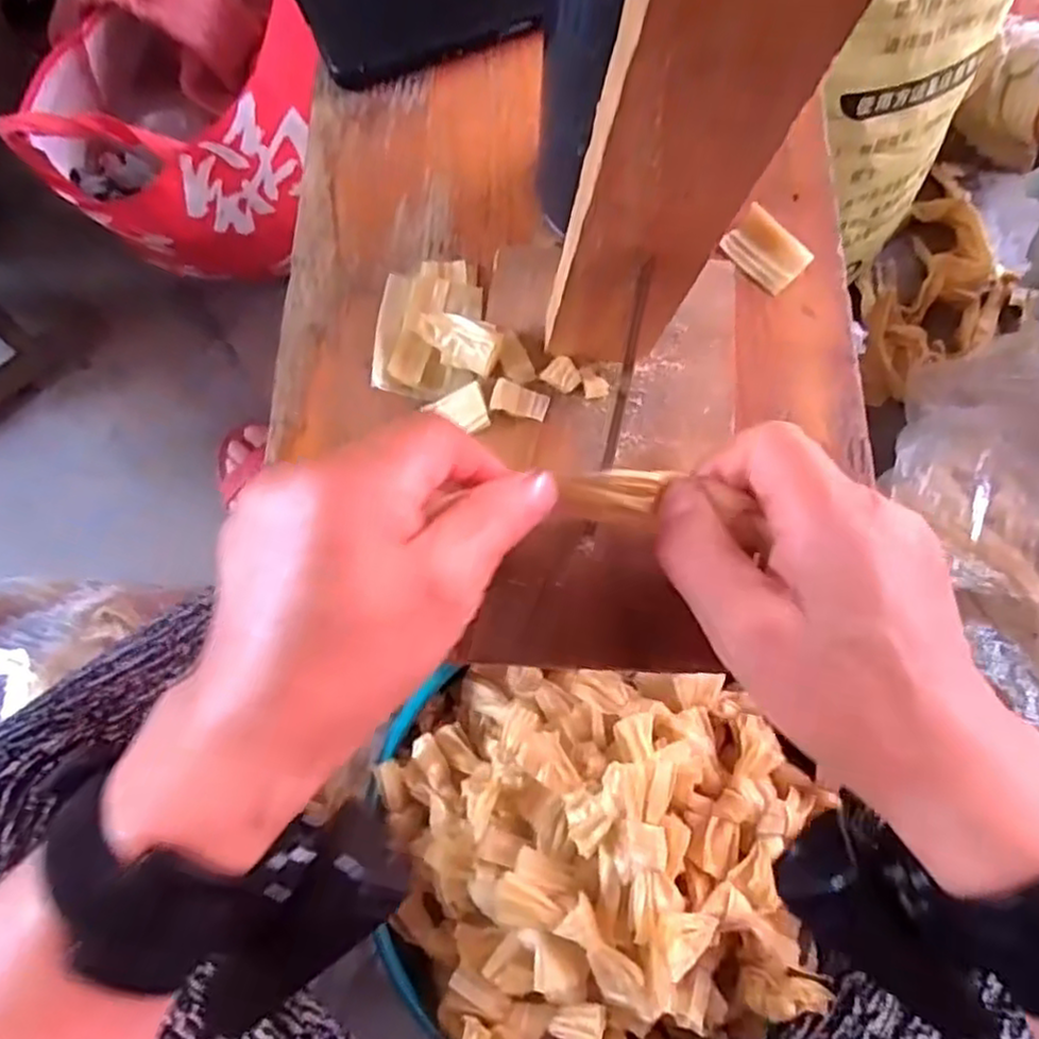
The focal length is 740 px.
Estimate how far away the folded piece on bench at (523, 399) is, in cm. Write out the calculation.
Endpoints: (491, 392), (547, 411)
True size ~ 2.3 cm
Size in the image = sqrt((547 - 491)**2 + (411 - 392)**2) = 59 px
Distance = focal length * true size / size in the image = 740 * 2.3 / 59 = 28.8 cm
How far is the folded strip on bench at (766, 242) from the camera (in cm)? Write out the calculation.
Endpoints: (733, 222), (796, 279)
True size ~ 3.6 cm
Size in the image = sqrt((796 - 733)**2 + (279 - 222)**2) = 85 px
Distance = focal length * true size / size in the image = 740 * 3.6 / 85 = 31.3 cm
